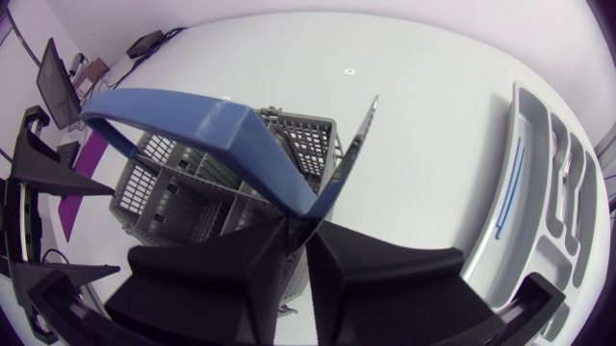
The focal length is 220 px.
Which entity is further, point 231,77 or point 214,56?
point 214,56

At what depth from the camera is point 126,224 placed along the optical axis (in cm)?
16.2

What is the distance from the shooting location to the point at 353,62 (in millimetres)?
368

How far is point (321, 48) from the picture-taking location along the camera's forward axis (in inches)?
16.11

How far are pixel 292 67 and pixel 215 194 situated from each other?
301 mm

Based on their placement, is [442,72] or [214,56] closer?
[442,72]

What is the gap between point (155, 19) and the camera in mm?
711

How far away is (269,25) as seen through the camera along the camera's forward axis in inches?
20.34

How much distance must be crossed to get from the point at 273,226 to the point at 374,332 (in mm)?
52

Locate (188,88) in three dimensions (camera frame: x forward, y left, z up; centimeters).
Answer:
(44.9, 26.2, 17.3)

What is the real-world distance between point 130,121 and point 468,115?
1.295ft

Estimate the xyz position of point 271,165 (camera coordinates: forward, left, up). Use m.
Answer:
(0.072, 0.009, -0.001)

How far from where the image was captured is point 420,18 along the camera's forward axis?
416 millimetres

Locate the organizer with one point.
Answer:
(539,191)

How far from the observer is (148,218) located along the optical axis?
7.19 inches

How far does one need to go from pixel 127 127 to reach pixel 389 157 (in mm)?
619

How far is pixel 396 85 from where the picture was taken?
0.323m

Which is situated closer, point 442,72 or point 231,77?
point 442,72

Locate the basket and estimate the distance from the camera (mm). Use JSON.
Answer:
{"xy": [174, 183], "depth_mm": 204}
